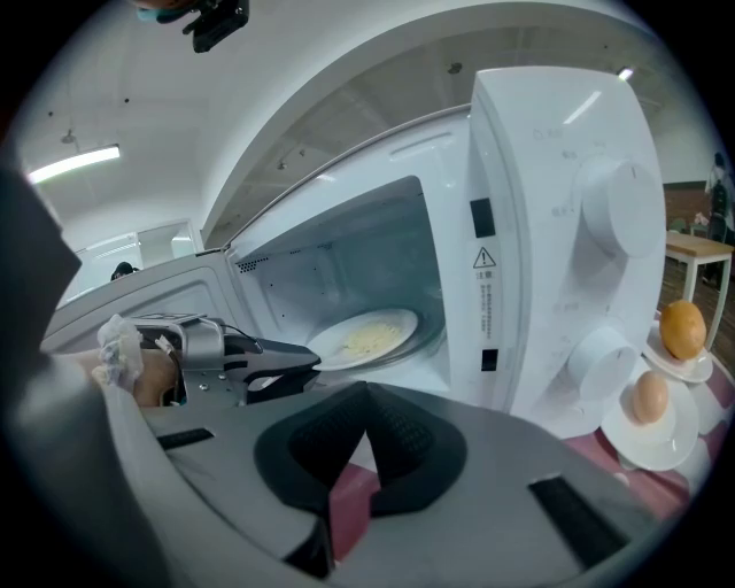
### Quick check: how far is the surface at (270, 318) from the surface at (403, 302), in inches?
My estimate is 11.3in.

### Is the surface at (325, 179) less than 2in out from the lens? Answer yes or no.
No

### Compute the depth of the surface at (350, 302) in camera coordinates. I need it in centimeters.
That's 45.0cm.

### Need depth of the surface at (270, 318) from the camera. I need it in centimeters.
27.8cm, roughly.

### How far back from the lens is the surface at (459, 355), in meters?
Somewhere near 0.120m.

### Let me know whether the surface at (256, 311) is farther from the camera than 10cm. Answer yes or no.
Yes

